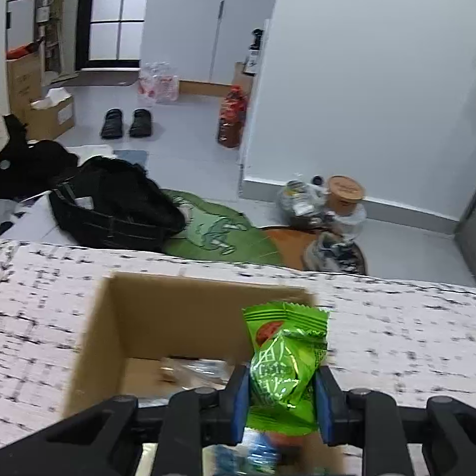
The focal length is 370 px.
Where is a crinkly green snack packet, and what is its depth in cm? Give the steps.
Location: (284, 368)
Endpoints: (280, 432), (286, 302)
Size in pixels = √((286 − 280)² + (432 − 302)²) = 130 px
Real size ≈ 5.2 cm
Distance from the camera = focal length × real size ÷ size in pixels = 370 × 5.2 ÷ 130 = 14.8 cm
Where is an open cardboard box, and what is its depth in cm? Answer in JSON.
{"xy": [101, 332], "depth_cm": 23.3}
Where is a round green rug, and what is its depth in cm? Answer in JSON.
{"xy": [222, 232], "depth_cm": 117.8}
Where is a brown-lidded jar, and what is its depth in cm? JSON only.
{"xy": [344, 190], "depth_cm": 122.3}
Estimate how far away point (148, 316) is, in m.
0.27
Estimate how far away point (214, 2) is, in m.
1.71
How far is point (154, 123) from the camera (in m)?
1.71
